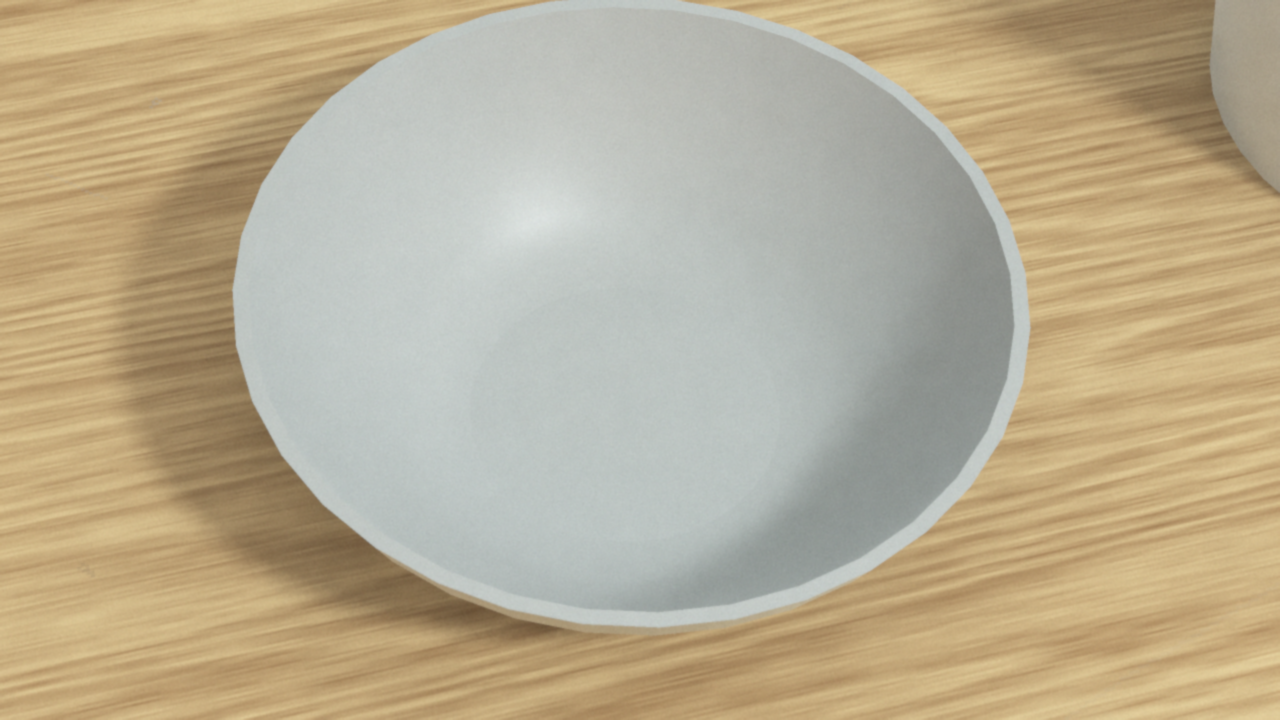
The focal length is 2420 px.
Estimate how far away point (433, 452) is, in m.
0.488
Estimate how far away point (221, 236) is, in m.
0.525
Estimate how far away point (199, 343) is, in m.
0.508
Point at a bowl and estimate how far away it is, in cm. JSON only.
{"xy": [631, 314], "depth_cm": 51.2}
